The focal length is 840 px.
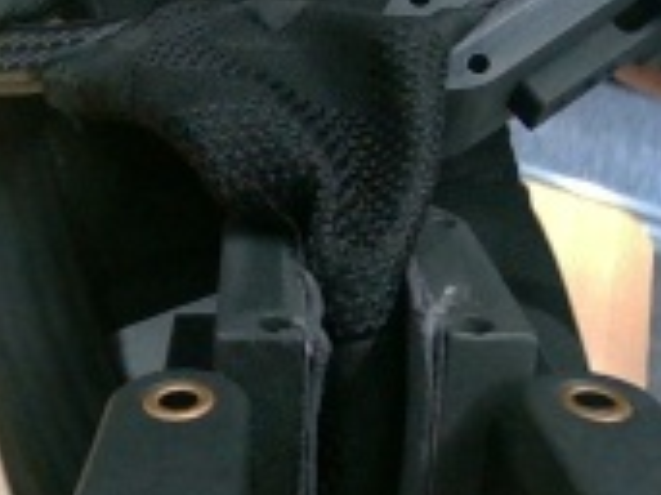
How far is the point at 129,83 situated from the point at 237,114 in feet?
0.05

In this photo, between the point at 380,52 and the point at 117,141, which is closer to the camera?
the point at 380,52

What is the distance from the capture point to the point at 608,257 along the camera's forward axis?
42.4 cm

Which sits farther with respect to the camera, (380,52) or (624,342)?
(624,342)

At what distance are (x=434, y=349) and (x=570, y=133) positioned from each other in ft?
4.68

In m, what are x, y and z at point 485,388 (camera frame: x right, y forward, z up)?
(0.014, 0.081, -0.013)

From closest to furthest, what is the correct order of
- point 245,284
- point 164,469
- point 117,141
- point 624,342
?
point 164,469 → point 245,284 → point 117,141 → point 624,342

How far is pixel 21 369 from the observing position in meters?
0.15

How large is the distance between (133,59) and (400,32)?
0.03 metres

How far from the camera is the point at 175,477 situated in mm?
61

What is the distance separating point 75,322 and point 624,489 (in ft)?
0.35

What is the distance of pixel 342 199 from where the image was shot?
0.305ft

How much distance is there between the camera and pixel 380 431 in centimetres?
9.2

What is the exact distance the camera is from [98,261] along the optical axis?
148mm

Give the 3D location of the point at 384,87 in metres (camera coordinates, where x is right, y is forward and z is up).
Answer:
(0.006, 0.096, 0.018)

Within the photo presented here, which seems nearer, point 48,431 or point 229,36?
point 229,36

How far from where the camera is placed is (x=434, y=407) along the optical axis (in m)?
0.08

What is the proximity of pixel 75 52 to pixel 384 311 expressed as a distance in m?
0.06

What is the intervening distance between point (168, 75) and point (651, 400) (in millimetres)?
63

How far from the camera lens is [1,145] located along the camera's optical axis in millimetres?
141

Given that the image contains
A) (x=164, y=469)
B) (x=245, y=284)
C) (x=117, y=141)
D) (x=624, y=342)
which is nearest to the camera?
(x=164, y=469)

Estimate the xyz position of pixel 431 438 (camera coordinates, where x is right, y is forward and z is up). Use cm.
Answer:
(1.0, 8.3, -1.9)

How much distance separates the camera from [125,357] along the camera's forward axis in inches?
6.04
